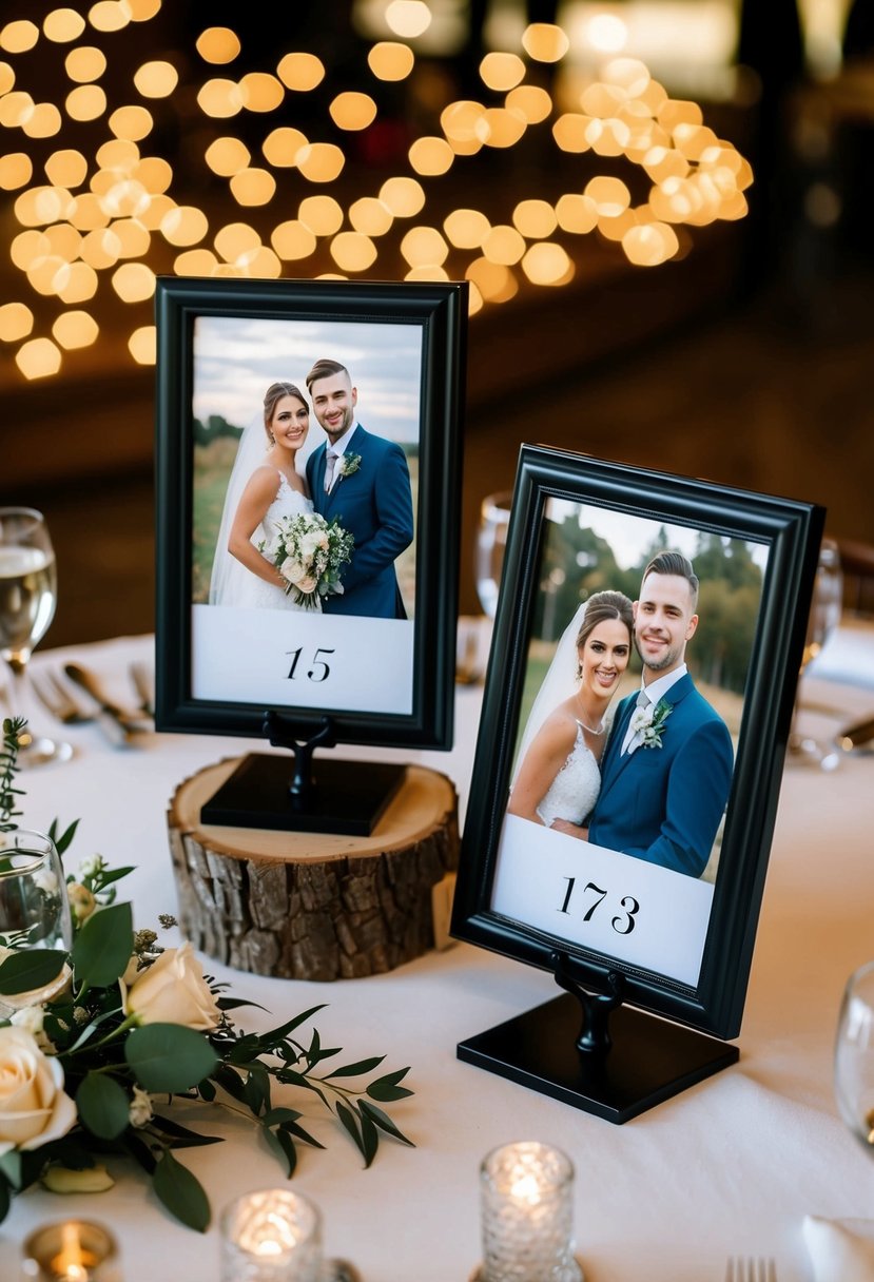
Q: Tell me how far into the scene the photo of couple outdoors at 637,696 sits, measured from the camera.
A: 98.2 centimetres.
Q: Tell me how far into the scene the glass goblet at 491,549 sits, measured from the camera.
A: 134.5 centimetres.
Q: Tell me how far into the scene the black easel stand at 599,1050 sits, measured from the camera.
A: 99.7 centimetres.
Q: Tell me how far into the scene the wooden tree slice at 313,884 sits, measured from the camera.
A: 108.2 centimetres.
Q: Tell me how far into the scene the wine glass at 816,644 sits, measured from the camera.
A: 132.1 centimetres.
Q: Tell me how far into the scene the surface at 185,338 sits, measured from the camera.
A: 110.6 centimetres.
